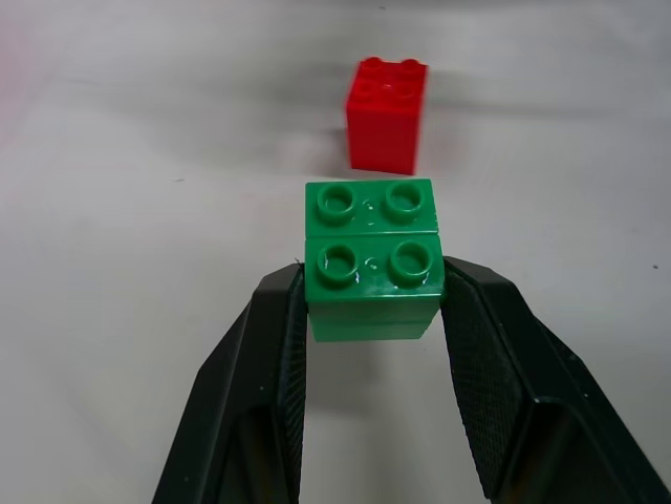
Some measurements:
How much farther than the green cube at (x=372, y=257) is the red cube at (x=387, y=114) from the camera? Answer: 7.0 cm.
What's the depth of point (x=475, y=348) in this frame? Answer: I'd say 7.5 cm.
Point (x=398, y=100) closer than point (x=507, y=292)? Answer: no
Find the distance between point (x=391, y=323) and the camera. Answer: Roughly 10.6 cm.
How far back from the lens is point (x=415, y=137)? Answer: It's 17.1 cm away.
Quick one: depth of point (x=331, y=299)? Answer: That's 9.1 cm.
Give me the range from the camera to point (x=359, y=117). Answer: I'd say 16.8 cm.
Taking depth into account, what's the distance between the green cube at (x=372, y=257) and the red cube at (x=387, y=114)? Answer: My estimate is 9.1 cm.
